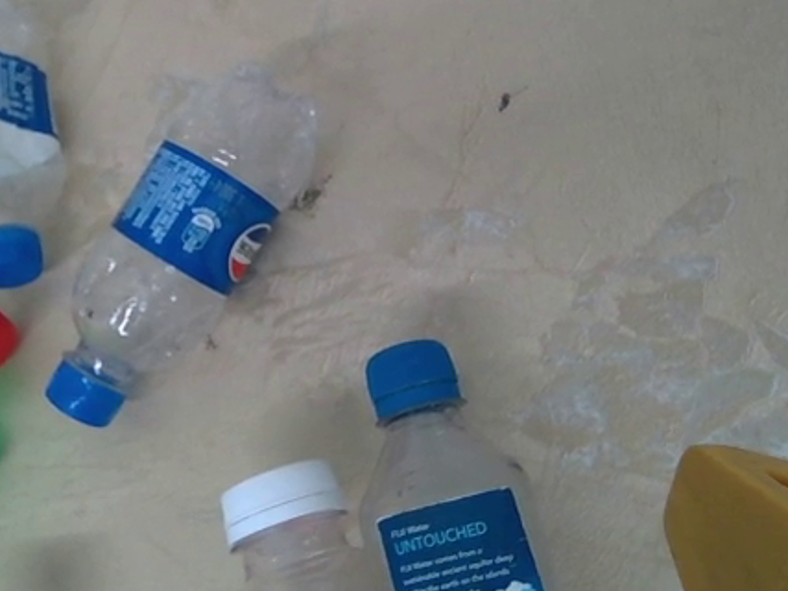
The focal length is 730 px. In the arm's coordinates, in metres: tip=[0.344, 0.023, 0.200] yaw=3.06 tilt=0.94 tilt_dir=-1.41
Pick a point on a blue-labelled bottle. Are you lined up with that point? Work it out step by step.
Blue-labelled bottle: at (451, 538)
Spot straight below the gripper: (446, 516)
Offset right in the picture ≈ 0.001 m
Offset up in the picture ≈ -0.006 m
Picture right, in the arm's axes = (cos(yaw), sin(yaw)) = (cos(3.06), sin(3.06)) = (-0.997, 0.082)
Picture up, in the arm's axes = (-sin(yaw), cos(yaw)) = (-0.082, -0.997)
Move = offset right × picture right + offset up × picture up = 0.001 × (-0.997, 0.082) + (-0.006) × (-0.082, -0.997) = (-0.001, 0.006) m
Target = tip + move = (0.344, 0.023) + (-0.001, 0.006) = (0.343, 0.029) m
Length of the move = √((-0.001)² + 0.006²) = 0.006 m
Lined up (within 0.02 m)? 0.006 < 0.02, so yes
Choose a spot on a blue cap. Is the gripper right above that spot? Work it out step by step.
Blue cap: at (408, 375)
Spot straight below the gripper: (446, 516)
Offset right in the picture ≈ -0.011 m
Offset up in the picture ≈ 0.044 m
Picture right, in the arm's axes = (cos(yaw), sin(yaw)) = (cos(3.06), sin(3.06)) = (-0.997, 0.082)
Picture up, in the arm's axes = (-sin(yaw), cos(yaw)) = (-0.082, -0.997)
Move = offset right × picture right + offset up × picture up = -0.011 × (-0.997, 0.082) + 0.044 × (-0.082, -0.997) = (0.007, -0.045) m
Target = tip + move = (0.344, 0.023) + (0.007, -0.045) = (0.351, -0.022) m
Length of the move = √(0.007² + (-0.045)²) = 0.046 m
Lined up (within 0.02 m)? 0.046 ≥ 0.02, so no
